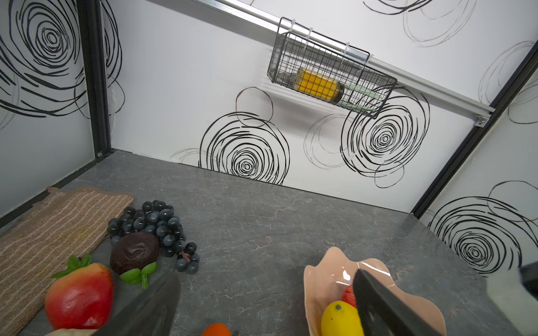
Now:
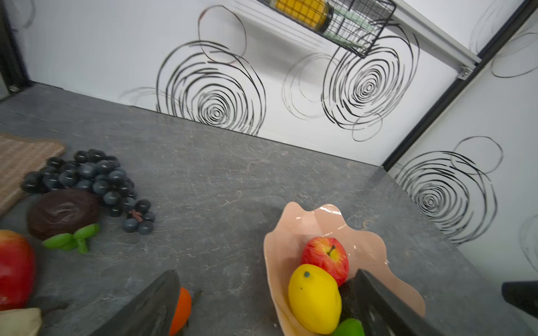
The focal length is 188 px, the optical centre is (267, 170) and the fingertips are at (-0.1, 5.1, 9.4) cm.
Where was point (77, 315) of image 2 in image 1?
out of view
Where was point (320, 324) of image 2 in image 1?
out of view
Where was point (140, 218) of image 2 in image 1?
[188, 259]
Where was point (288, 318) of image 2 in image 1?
out of view
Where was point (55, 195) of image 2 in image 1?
[133, 236]
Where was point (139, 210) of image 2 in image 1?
[187, 251]
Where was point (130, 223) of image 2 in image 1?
[181, 263]
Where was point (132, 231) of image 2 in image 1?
[182, 270]
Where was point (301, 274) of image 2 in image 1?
[333, 306]
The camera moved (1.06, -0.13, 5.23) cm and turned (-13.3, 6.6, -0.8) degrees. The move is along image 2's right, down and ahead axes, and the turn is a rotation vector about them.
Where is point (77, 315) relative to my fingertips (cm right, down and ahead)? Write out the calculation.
Same point in image 1: out of view, so can't triangulate
Estimated depth ≈ 19.2 cm
Right of the camera ≈ -19.6 cm
Down from the camera ≈ 13.8 cm
Offset = (right, down, depth) - fingertips = (-19.6, 13.8, 19.2) - (-0.1, 5.1, 9.4) = (-19.5, 8.7, 9.8) cm
Is that point where the fingertips would close? no
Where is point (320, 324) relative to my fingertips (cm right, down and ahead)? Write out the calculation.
Same point in image 1: out of view, so can't triangulate
Estimated depth ≈ 20.7 cm
Right of the camera ≈ 5.9 cm
Down from the camera ≈ 15.8 cm
Offset = (right, down, depth) - fingertips = (5.9, 15.8, 20.7) - (-0.1, 5.1, 9.4) = (6.0, 10.7, 11.3) cm
Is that point where the fingertips would close? no
